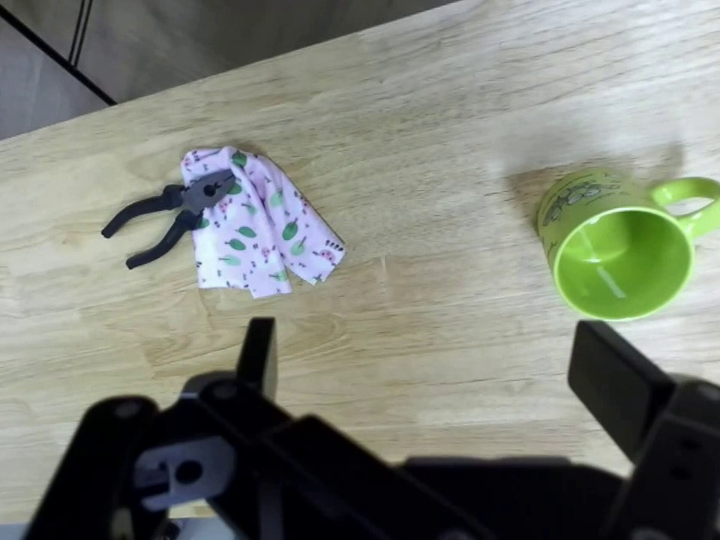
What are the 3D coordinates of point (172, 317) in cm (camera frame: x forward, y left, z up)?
(57.7, 20.2, -5.1)

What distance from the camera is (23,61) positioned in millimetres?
1259

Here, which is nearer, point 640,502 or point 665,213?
point 640,502

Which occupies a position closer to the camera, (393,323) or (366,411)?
(393,323)

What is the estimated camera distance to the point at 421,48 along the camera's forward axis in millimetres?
427

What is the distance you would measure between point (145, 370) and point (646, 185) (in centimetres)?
53.2

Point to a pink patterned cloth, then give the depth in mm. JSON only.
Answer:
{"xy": [253, 232], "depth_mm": 503}

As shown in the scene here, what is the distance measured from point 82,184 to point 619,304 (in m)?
0.48

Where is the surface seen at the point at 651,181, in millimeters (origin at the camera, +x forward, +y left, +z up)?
(446, -226, 69)

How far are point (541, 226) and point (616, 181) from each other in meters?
0.06

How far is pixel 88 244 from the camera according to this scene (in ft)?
1.81

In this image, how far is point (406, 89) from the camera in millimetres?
441

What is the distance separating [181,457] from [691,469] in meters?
0.09

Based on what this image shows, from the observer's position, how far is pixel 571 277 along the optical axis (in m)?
0.44

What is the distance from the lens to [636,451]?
0.13 meters

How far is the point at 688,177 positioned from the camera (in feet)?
1.36

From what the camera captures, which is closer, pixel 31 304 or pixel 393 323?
pixel 393 323

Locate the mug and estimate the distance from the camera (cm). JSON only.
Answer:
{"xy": [624, 262], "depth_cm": 45.5}

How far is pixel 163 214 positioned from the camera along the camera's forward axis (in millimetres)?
523
